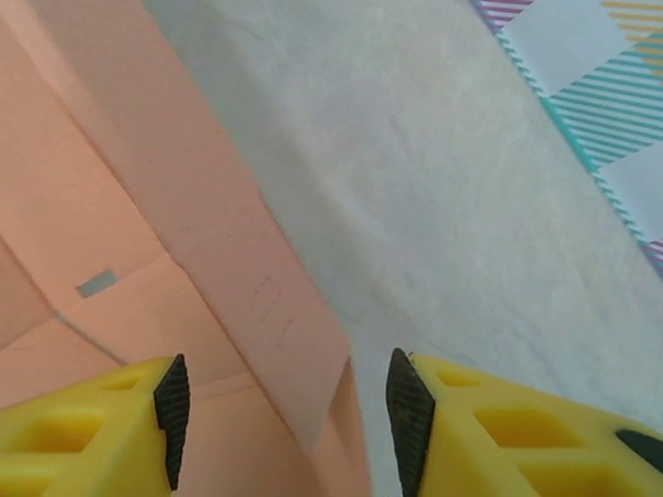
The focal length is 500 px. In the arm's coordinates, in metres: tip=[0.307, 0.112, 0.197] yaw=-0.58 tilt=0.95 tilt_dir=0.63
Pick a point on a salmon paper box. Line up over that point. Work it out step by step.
Salmon paper box: pixel (26, 236)
Spot straight below the gripper: (128, 400)
Error right in the picture ≈ -0.054 m
Error up in the picture ≈ 0.048 m
Picture right, in the arm's axes = (cos(yaw), sin(yaw)) = (cos(-0.58), sin(-0.58)) = (0.836, -0.548)
Picture up, in the arm's axes = (-sin(yaw), cos(yaw)) = (0.548, 0.836)
Move = error right · picture right + error up · picture up = -0.054 · (0.836, -0.548) + 0.048 · (0.548, 0.836) = (-0.019, 0.070) m
New position = tip + move = (0.307, 0.112) + (-0.019, 0.070) = (0.288, 0.182) m
Length of the move = √((-0.019)² + 0.070²) = 0.073 m
Lined up before the move (within 0.02 m)? 0.073 ≥ 0.02, so no
